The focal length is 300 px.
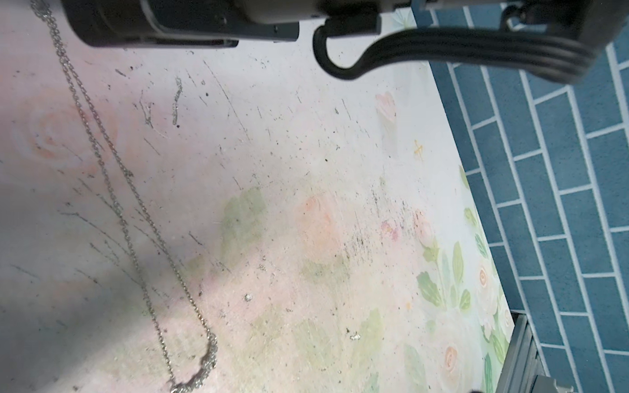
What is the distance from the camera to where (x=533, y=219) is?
45.2 centimetres

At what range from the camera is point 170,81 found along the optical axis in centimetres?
17.2

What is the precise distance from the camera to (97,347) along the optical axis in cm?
12.3

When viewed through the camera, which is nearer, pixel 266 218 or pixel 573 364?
pixel 266 218

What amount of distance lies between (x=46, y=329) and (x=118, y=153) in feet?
0.248

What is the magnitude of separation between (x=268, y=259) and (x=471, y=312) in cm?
30.7

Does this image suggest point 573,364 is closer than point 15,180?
No

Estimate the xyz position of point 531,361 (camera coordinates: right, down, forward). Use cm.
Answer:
(36.1, 25.7, 47.4)

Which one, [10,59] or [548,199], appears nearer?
[10,59]

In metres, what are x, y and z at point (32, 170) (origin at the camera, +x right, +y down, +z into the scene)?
(-0.114, -0.010, 0.124)

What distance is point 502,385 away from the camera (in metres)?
0.389

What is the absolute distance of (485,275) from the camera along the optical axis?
0.421m

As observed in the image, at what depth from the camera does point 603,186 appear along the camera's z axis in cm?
39.1

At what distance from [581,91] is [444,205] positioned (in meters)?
0.211

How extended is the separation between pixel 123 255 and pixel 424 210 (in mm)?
291

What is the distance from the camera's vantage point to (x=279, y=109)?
22.3 cm

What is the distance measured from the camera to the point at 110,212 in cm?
13.8
